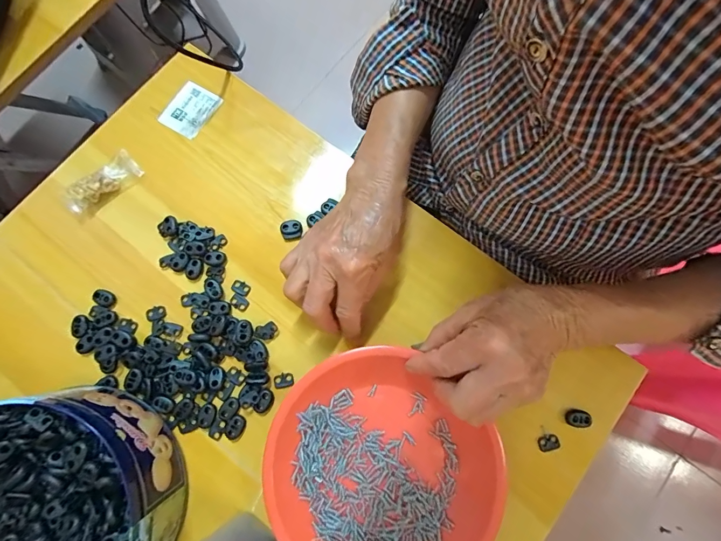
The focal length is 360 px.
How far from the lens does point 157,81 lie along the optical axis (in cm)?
41.6

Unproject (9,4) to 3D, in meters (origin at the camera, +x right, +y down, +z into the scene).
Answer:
(-0.406, -0.308, 0.422)

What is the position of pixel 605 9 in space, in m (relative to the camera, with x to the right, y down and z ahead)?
(0.102, -0.109, 0.152)

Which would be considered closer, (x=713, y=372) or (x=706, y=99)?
(x=706, y=99)

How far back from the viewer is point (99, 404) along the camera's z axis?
0.300 metres

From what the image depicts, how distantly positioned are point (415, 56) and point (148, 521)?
1.427ft

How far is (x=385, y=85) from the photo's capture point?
0.338 m

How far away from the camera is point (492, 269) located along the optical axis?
367mm

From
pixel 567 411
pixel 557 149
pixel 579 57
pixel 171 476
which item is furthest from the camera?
pixel 567 411

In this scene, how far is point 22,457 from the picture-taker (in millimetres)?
284

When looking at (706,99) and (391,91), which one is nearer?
(706,99)

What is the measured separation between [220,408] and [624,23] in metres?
0.377

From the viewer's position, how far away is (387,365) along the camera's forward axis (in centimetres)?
33.5

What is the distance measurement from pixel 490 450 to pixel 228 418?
9.08 inches

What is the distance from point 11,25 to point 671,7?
2.046 feet

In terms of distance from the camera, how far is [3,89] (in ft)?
1.365

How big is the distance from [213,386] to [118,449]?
0.275 ft

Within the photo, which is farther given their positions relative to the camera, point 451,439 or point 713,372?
point 713,372

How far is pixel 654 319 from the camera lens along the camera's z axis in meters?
0.279

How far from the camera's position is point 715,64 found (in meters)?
0.151

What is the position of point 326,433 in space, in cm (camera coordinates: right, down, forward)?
(-3.0, 14.6, 32.6)

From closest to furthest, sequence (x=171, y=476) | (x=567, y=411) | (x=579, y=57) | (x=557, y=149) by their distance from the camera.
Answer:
(x=579, y=57), (x=557, y=149), (x=171, y=476), (x=567, y=411)

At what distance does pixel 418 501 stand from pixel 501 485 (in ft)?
0.231
